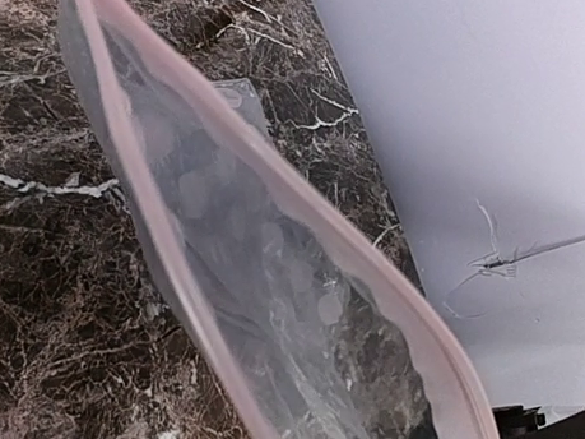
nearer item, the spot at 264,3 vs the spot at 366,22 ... The spot at 264,3
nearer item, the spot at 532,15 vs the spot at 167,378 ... The spot at 167,378
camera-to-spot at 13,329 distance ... 19 cm
